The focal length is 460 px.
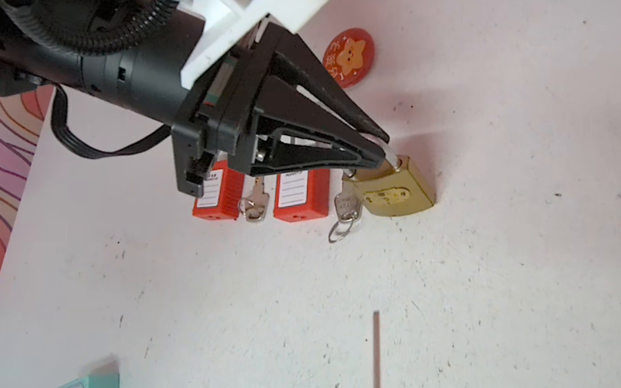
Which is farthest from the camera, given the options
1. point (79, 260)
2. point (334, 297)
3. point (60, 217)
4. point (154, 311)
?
point (60, 217)

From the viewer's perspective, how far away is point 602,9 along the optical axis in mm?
250

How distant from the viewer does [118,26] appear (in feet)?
0.75

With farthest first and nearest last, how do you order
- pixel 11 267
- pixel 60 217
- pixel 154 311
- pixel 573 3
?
pixel 11 267 → pixel 60 217 → pixel 154 311 → pixel 573 3

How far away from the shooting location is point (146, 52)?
233mm

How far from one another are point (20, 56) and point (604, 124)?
30.4cm

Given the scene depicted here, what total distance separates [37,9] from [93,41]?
2.6 cm

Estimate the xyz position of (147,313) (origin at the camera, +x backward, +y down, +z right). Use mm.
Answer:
(-467, 104, -149)

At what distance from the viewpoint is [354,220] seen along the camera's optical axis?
1.091 ft

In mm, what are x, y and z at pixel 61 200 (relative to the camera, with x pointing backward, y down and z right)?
(-647, 6, -314)

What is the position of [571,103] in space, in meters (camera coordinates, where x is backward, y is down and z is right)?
(-0.250, -0.050, 0.152)

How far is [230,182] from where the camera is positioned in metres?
0.41

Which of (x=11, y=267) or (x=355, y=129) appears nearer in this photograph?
(x=355, y=129)

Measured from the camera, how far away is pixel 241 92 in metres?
0.22

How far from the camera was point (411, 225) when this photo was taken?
301mm

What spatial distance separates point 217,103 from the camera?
22.1 centimetres

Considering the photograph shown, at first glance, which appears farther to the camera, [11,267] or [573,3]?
[11,267]

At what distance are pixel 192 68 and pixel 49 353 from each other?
1.538ft

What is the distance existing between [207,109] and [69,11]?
0.270 feet

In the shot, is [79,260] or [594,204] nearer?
[594,204]

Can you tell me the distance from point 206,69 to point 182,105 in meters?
0.02

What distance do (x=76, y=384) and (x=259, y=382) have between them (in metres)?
0.20

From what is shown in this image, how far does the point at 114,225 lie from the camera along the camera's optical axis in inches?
21.49
